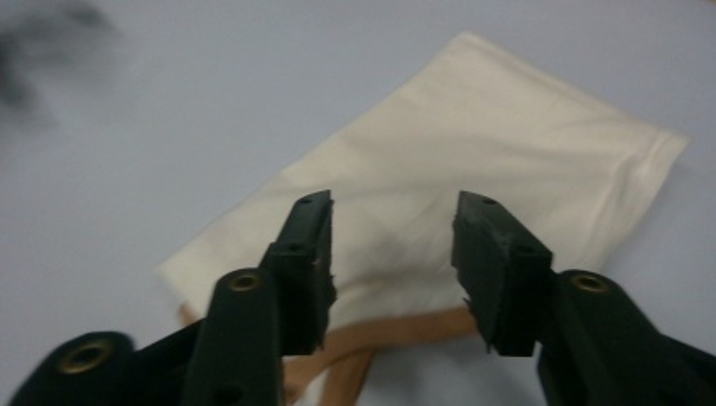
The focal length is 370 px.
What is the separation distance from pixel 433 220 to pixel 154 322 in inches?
5.80

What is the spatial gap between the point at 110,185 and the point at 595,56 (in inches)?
12.43

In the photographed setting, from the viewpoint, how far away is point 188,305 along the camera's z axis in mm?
181

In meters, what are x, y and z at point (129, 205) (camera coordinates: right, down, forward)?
(-0.134, 0.001, 0.215)

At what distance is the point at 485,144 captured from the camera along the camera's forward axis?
208 mm

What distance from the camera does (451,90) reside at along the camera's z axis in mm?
231

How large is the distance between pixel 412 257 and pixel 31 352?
19.0 cm

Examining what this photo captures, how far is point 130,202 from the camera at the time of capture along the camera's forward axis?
21.6cm

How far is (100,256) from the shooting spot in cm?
20.0

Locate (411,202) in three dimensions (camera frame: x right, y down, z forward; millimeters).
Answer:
(29, -1, 195)

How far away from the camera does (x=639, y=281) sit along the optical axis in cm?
16.5

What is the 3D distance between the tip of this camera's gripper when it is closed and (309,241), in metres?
0.038

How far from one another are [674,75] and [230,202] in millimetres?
274

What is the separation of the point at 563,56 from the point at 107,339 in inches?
10.79

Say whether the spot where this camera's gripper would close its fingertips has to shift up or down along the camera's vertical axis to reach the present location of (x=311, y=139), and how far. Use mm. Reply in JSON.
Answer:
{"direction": "up", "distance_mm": 47}

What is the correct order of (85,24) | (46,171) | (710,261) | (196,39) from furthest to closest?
(85,24) → (196,39) → (46,171) → (710,261)

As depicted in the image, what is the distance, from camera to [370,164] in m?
0.209

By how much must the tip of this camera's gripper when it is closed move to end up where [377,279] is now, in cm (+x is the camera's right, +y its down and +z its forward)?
(0.1, 2.8, 6.4)

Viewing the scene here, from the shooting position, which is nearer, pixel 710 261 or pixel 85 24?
pixel 710 261

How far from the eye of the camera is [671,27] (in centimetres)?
23.8

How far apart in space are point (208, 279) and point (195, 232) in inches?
1.22

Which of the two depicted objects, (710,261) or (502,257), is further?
(710,261)

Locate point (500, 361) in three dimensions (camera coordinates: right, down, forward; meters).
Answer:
(0.062, 0.067, 0.156)

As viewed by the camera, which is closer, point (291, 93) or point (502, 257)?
point (502, 257)

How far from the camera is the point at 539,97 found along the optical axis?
221 millimetres

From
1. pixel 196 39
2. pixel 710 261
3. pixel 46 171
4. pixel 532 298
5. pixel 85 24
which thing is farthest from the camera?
pixel 85 24

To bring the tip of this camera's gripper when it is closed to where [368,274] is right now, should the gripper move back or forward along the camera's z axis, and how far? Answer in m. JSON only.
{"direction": "forward", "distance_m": 0.065}
